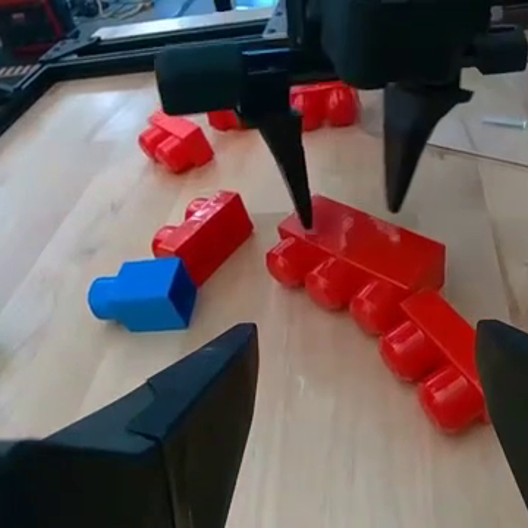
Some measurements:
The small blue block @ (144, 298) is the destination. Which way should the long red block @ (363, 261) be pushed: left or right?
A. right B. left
B

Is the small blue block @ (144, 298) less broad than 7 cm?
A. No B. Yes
B

